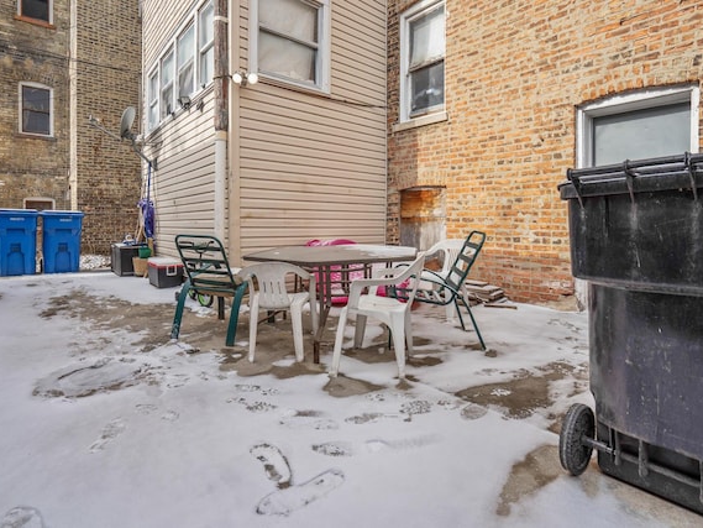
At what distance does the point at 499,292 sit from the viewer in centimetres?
540

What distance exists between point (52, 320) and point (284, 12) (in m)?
5.03

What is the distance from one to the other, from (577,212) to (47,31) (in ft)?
50.1

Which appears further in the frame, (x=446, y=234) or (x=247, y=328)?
(x=446, y=234)

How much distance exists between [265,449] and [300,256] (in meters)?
1.68

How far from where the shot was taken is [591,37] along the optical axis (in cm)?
471

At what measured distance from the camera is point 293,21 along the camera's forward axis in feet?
20.2

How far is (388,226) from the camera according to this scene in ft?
24.0

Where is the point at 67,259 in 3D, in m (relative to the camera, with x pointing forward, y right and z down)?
(8.66, -5.89, -0.10)

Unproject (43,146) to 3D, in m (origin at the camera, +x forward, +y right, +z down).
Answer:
(11.78, -8.68, -3.31)

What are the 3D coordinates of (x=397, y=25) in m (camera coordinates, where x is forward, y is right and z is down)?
(7.01, 0.76, -3.97)

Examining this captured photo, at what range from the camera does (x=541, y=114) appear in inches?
203

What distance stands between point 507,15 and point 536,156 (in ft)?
6.28

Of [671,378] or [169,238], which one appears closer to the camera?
[671,378]

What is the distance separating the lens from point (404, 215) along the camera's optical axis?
7.16 metres

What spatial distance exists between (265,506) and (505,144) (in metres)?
5.24

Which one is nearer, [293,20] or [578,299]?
[578,299]

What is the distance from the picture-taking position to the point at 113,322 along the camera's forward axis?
4421 mm

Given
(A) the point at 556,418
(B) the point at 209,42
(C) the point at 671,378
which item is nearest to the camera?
(C) the point at 671,378

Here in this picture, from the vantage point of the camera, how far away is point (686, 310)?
4.05ft

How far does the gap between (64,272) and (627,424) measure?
994 centimetres

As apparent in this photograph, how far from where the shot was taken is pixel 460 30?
5.97 meters

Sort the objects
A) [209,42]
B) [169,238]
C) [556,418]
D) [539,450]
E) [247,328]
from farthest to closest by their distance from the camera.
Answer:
[169,238] > [209,42] > [247,328] > [556,418] > [539,450]
